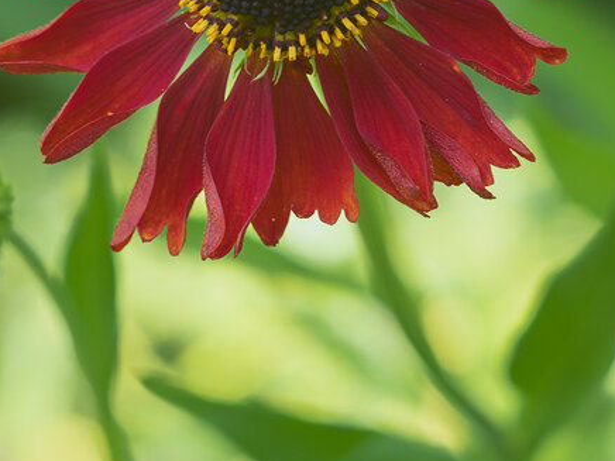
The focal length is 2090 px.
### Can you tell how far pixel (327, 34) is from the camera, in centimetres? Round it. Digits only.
19

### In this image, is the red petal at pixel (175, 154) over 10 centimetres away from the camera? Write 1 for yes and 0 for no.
1

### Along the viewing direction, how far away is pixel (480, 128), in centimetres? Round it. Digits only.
18

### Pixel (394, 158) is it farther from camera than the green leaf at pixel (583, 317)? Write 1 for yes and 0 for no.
0

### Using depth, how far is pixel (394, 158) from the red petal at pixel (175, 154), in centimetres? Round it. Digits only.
2

